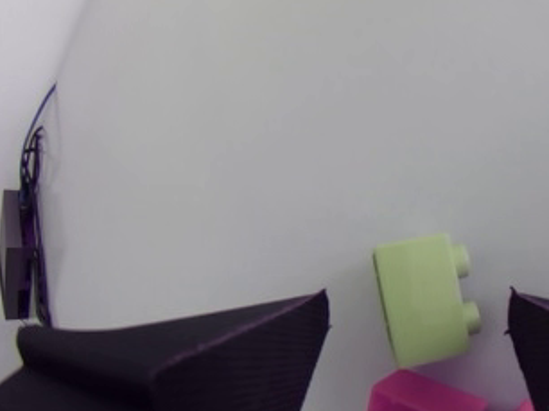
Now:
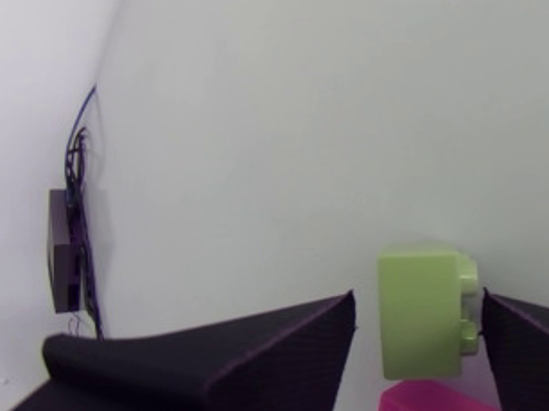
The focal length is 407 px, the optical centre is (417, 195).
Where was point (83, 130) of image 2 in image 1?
[40, 130]
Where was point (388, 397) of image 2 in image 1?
[380, 389]
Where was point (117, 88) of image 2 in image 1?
[79, 89]
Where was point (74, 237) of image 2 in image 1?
[26, 241]
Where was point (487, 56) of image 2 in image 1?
[474, 68]
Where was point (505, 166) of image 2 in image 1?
[489, 168]
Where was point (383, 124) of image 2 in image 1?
[369, 128]
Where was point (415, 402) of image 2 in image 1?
[408, 393]
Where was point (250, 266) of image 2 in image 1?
[222, 268]
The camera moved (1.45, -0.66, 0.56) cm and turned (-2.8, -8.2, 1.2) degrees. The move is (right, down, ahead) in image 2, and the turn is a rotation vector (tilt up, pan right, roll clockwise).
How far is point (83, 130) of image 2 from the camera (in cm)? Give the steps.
Match in image 1: (40, 130)
Lens distortion: too large to triangulate
Depth ≈ 48.0 cm
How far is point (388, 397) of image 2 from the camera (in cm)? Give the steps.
Match in image 1: (380, 389)
Lens distortion: too large to triangulate
Depth ≈ 10.9 cm
